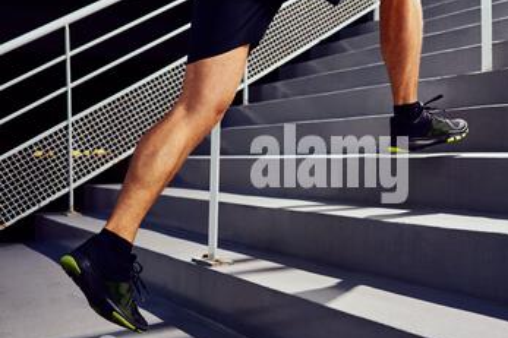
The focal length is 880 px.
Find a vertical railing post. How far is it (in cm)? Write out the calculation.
Pixel: (69, 119)
Opposite edges: (68, 24), (72, 212)
Size in pixels = √((72 - 68)² + (212 - 24)²) = 188 px
Actual size ≈ 92.2 cm
Depth = focal length · actual size / size in pixels = 880 · 92.2 / 188 = 431.6 cm
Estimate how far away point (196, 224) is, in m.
3.505
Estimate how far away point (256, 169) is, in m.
3.626
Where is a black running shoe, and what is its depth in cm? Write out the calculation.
Pixel: (109, 286)
Opposite edges: (72, 252), (147, 325)
Size in pixels = √((147 - 72)² + (325 - 252)²) = 105 px
Actual size ≈ 28.7 cm
Depth = focal length · actual size / size in pixels = 880 · 28.7 / 105 = 240.5 cm
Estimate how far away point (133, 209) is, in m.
2.430
